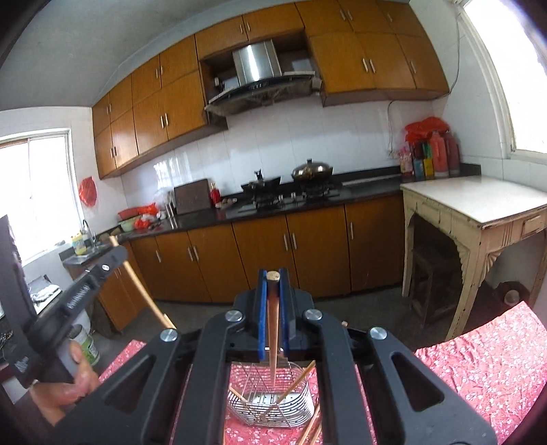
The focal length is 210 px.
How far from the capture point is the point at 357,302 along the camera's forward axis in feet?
4.384

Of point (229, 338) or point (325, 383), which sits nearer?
point (325, 383)

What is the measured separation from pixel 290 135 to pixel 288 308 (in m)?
1.776

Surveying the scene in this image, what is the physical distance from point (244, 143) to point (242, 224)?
0.819 m

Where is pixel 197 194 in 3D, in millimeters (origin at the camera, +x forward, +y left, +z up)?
(1907, 722, 276)

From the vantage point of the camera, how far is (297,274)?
1.417 meters

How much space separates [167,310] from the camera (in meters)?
1.654

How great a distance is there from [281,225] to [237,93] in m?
0.965

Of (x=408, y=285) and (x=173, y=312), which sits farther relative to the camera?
(x=173, y=312)

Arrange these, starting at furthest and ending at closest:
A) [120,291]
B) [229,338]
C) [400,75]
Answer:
[120,291], [400,75], [229,338]

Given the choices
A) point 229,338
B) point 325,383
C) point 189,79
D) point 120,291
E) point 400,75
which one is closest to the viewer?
point 325,383

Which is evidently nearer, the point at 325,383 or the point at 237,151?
the point at 325,383

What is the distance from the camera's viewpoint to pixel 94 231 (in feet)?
5.512

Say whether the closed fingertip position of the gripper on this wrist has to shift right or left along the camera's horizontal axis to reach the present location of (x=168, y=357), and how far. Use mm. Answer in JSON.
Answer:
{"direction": "left", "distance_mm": 36}

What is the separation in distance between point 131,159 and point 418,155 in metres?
2.580

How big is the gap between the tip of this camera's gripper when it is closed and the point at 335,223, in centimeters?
119.8

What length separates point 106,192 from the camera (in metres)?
1.896

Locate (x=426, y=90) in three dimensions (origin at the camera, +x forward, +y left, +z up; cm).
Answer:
(102.7, -117.3, 101.4)

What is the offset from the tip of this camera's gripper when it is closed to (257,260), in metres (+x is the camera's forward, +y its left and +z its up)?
(1.302, 0.103, -0.216)

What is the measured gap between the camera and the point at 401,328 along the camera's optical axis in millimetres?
968

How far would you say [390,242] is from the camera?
4.039ft

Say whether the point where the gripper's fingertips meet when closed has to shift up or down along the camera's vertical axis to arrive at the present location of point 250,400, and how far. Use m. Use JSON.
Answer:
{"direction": "down", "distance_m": 0.304}

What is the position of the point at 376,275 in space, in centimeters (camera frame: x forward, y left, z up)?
(132.2, -73.3, -36.4)

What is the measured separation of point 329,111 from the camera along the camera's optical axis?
154.9 centimetres

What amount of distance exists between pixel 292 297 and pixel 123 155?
2.246 meters

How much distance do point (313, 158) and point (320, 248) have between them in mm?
797

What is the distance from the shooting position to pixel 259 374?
1.179 ft
